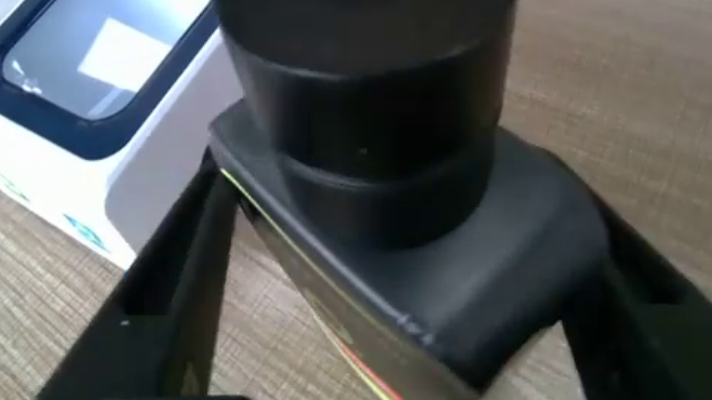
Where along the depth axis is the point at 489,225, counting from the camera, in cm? 7.5 cm
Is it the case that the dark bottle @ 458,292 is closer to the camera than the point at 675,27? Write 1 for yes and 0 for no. 1
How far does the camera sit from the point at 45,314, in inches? 7.1 in
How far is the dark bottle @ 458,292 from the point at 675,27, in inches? 8.9 in
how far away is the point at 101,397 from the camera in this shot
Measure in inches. 2.6 in
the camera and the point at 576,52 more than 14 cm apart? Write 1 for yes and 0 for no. 1
